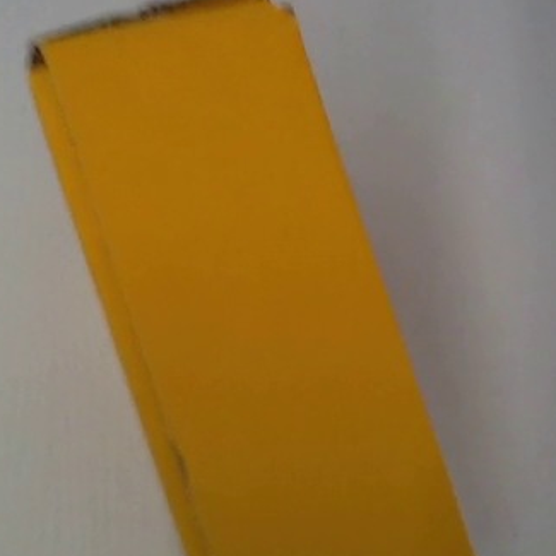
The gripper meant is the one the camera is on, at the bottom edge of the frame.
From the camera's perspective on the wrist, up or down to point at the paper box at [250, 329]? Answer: up
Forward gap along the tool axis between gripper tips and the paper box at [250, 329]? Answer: ~0.9 inches
